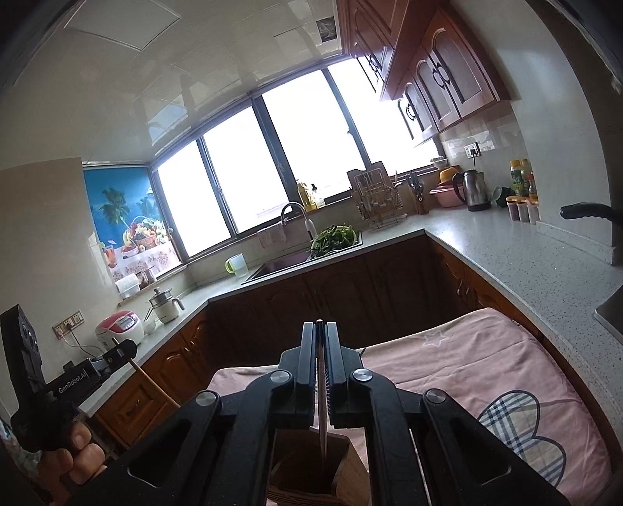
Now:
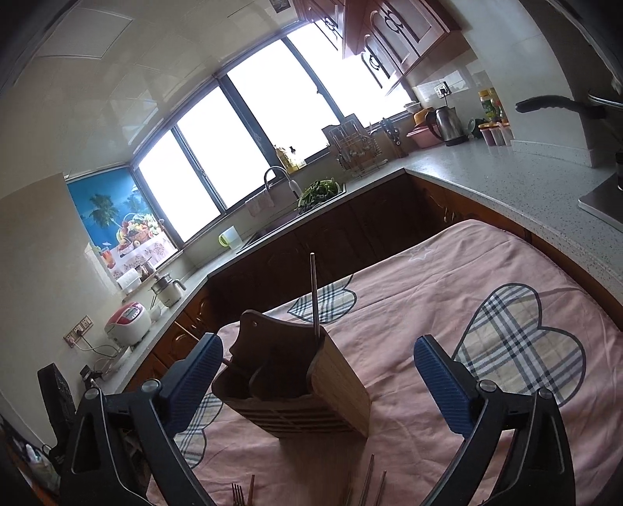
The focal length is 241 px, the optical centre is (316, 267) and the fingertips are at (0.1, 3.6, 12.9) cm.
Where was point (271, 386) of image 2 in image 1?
[291, 482]
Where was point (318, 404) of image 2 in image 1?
[335, 501]
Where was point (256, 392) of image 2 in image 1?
[275, 483]
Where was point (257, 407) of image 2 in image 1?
[272, 490]
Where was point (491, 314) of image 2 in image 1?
[494, 418]
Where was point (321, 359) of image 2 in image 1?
[344, 468]
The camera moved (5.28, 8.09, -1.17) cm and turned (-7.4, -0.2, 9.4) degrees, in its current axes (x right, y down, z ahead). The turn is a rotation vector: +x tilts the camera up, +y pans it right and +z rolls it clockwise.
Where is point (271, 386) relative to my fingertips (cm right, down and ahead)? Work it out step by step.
Match in image 1: (291, 482)
Lens distortion: too large to triangulate
Estimated depth ≈ 22.0 cm
Right of the camera ≈ -4.6 cm
Down from the camera ≈ 12.1 cm
Offset = (right, down, depth) - fingertips = (-4.6, 12.1, 22.0) - (0.1, 3.6, 12.9) = (-4.7, 8.5, 9.1) cm
Between the fingers? no
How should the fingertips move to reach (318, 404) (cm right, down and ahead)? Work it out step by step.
Match in image 1: (335, 501)
Lens distortion: too large to triangulate
Estimated depth ≈ 19.1 cm
Right of the camera ≈ 0.2 cm
Down from the camera ≈ 12.3 cm
Offset = (right, down, depth) - fingertips = (0.2, 12.3, 19.1) - (0.1, 3.6, 12.9) = (0.1, 8.7, 6.2) cm
Between the fingers? no
